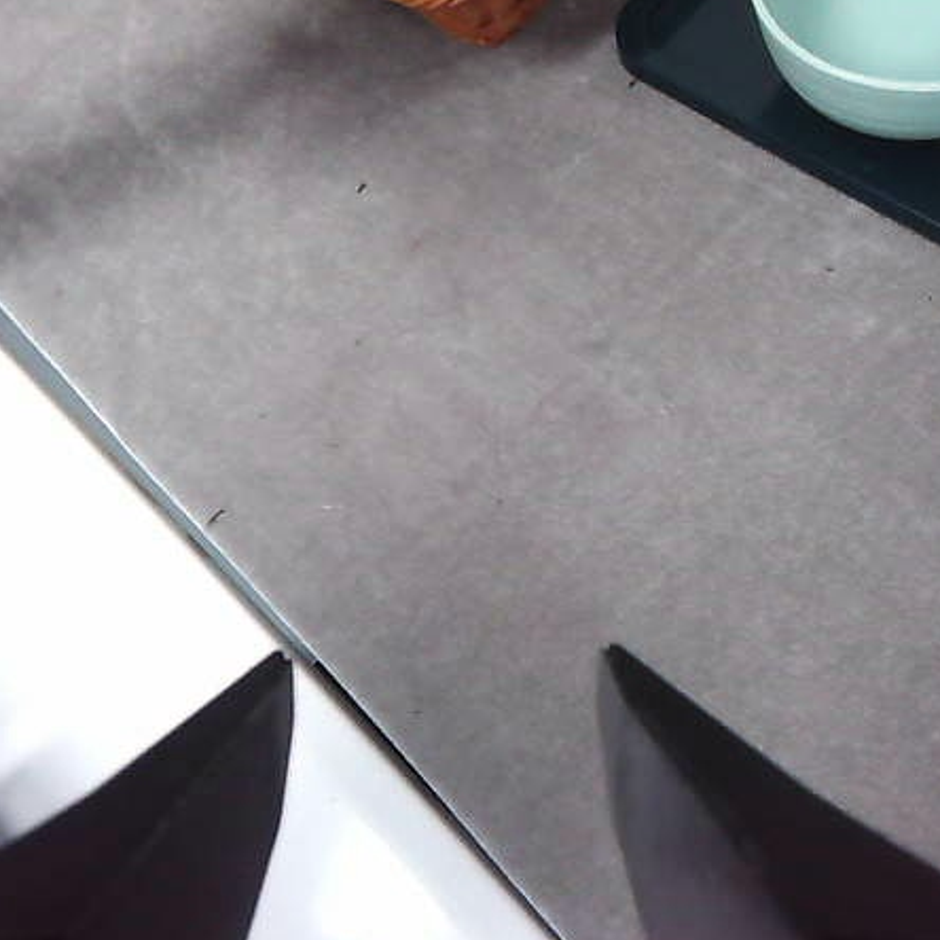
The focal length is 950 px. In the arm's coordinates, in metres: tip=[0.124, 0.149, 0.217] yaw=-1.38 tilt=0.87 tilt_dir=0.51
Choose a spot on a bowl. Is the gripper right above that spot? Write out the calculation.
Bowl: at (922, 43)
Spot straight below the gripper: (662, 813)
Offset right in the picture ~ 0.122 m
Offset up in the picture ~ 0.269 m
Picture right, in the arm's axes = (cos(yaw), sin(yaw)) = (cos(-1.38), sin(-1.38)) = (0.190, -0.982)
Picture up, in the arm's axes = (-sin(yaw), cos(yaw)) = (0.982, 0.190)
Move = offset right * picture right + offset up * picture up = 0.122 * (0.190, -0.982) + 0.269 * (0.982, 0.190) = (0.287, -0.069) m
Goal = tip + move = (0.124, 0.149) + (0.287, -0.069) = (0.411, 0.080) m
Length of the move = sqrt(0.287**2 + (-0.069)**2) = 0.295 m
Lined up (within 0.02 m)? 0.295 >= 0.02, so no
